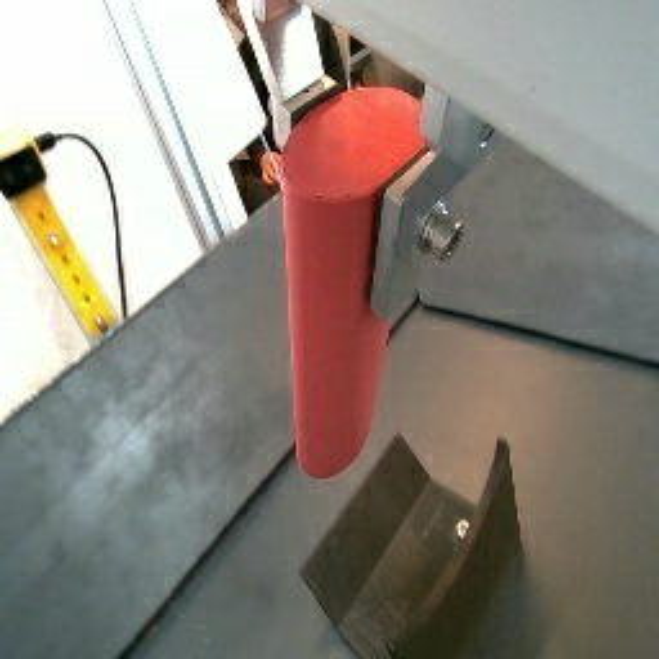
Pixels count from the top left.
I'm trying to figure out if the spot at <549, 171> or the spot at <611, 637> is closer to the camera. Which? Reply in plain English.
Between the spot at <549, 171> and the spot at <611, 637>, the one that comes first in depth is the spot at <611, 637>.
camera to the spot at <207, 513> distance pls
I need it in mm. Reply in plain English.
The spot at <207, 513> sits 397 mm from the camera.
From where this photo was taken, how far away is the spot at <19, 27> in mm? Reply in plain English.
The depth of the spot at <19, 27> is 455 mm.
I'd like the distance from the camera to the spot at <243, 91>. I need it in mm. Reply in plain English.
From the viewpoint of this photo, the spot at <243, 91> is 573 mm away.
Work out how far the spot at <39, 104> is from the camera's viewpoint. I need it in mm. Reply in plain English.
The camera sees the spot at <39, 104> at a depth of 471 mm.
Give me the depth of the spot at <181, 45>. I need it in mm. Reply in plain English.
Along the camera's viewing axis, the spot at <181, 45> is 534 mm out.
